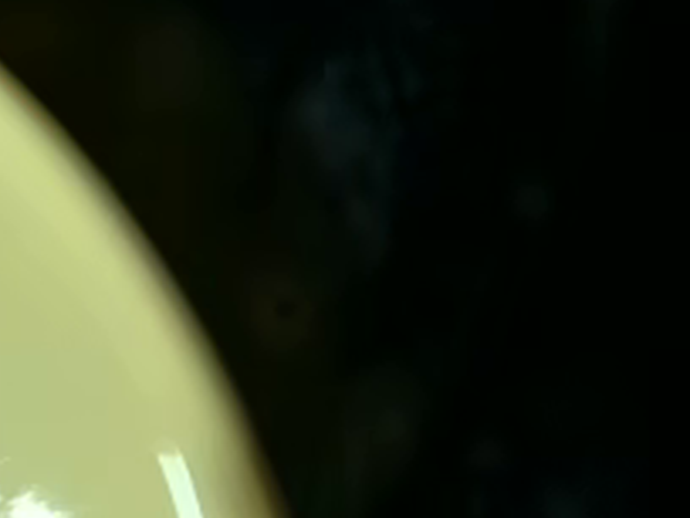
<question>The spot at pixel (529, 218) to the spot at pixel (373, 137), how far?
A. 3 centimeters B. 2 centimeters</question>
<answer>B.</answer>
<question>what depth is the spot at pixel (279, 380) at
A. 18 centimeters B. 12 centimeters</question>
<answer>B.</answer>
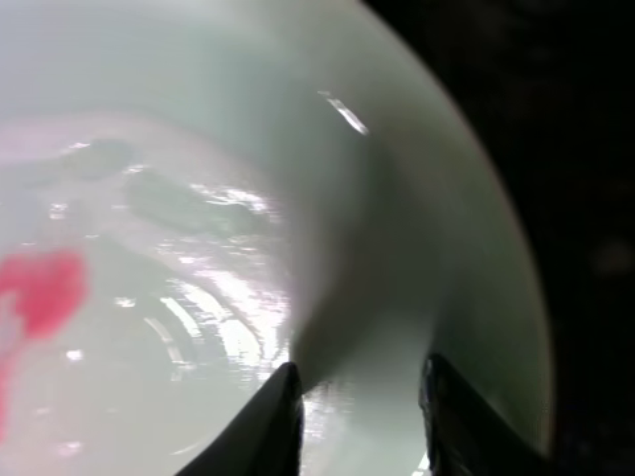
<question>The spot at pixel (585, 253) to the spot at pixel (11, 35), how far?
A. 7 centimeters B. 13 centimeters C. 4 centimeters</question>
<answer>B.</answer>
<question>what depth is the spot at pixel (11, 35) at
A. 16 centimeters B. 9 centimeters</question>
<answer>B.</answer>
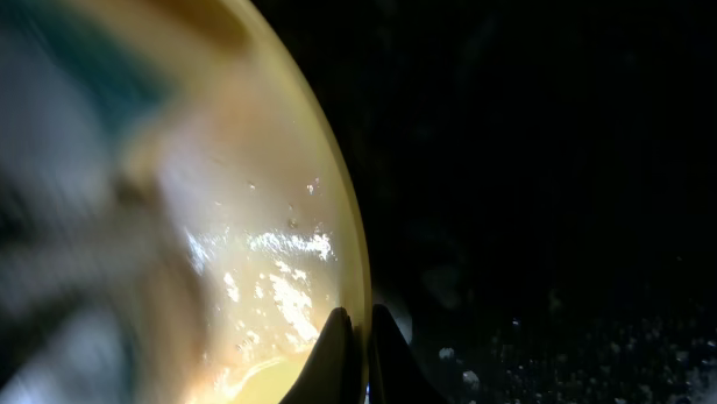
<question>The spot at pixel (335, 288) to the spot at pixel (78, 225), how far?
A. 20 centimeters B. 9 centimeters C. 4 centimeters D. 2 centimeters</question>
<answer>B.</answer>
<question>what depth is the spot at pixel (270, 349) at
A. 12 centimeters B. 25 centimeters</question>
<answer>A.</answer>
